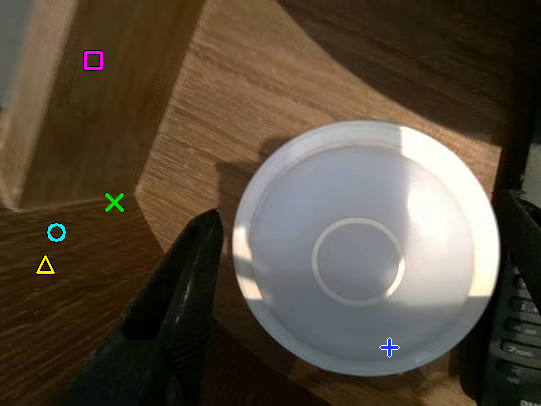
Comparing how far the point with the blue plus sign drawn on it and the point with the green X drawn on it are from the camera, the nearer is the point with the blue plus sign drawn on it.
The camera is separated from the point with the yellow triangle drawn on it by 13.0 centimeters.
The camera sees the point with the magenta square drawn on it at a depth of 12.8 centimeters.
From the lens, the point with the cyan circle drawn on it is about 14.1 centimeters away.
